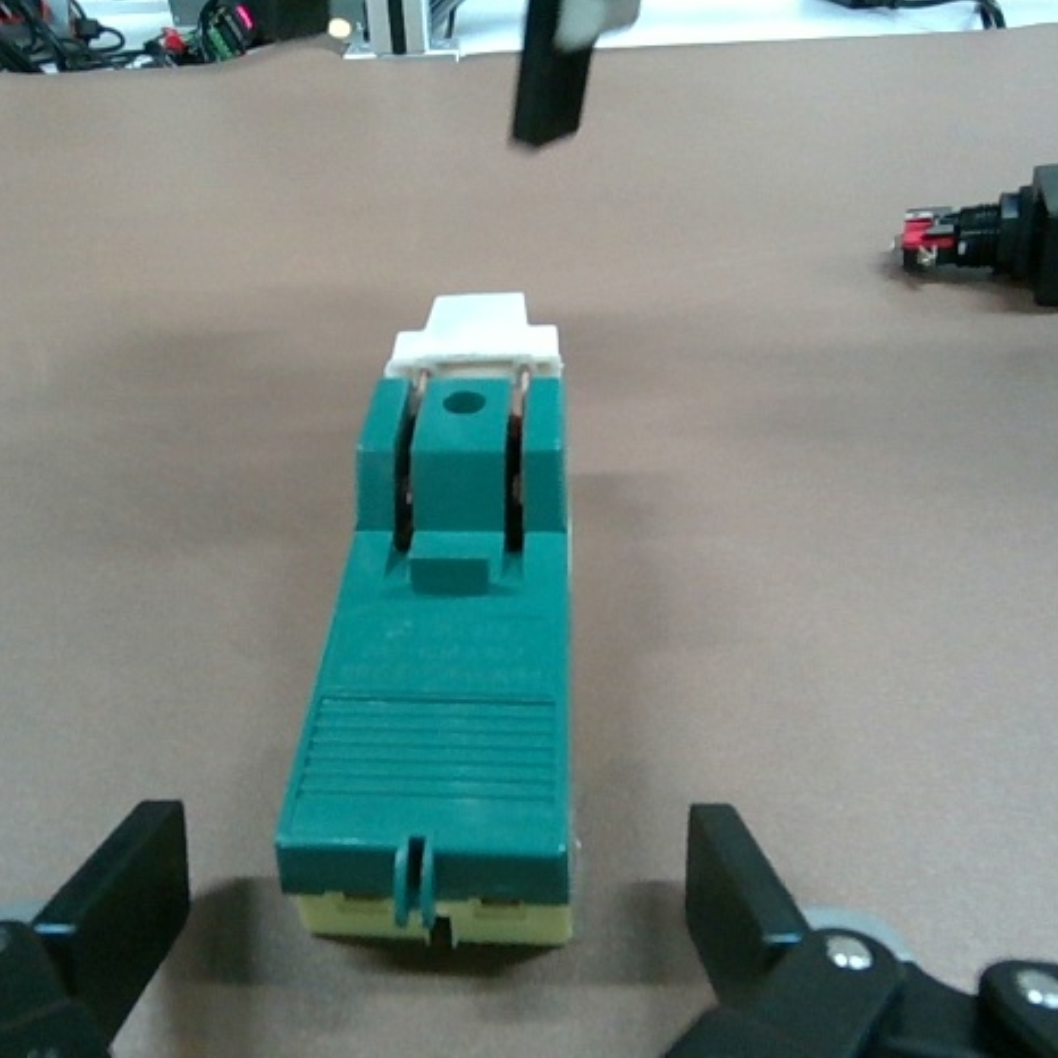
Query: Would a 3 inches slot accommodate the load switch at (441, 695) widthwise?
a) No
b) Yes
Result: b) Yes
